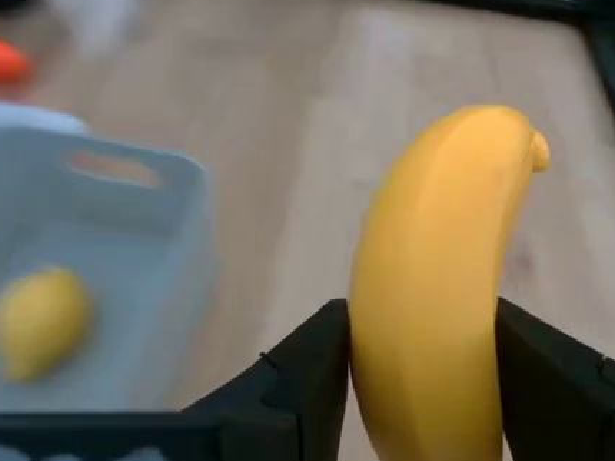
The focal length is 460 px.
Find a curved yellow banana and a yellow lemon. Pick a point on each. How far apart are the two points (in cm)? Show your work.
Curved yellow banana: at (444, 209), depth ≈ 9.4 cm
Yellow lemon: at (43, 312), depth ≈ 25.2 cm
Difference across the image ≈ 20.2 cm
Depth difference = 25.2 - 9.4 = 15.8 cm
Straight-line distance = √(difference across the image² + depth difference²) = √(20.2² + 15.8²) = 25.6 cm
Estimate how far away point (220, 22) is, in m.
0.528
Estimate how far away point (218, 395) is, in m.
0.061
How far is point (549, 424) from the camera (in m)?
0.071
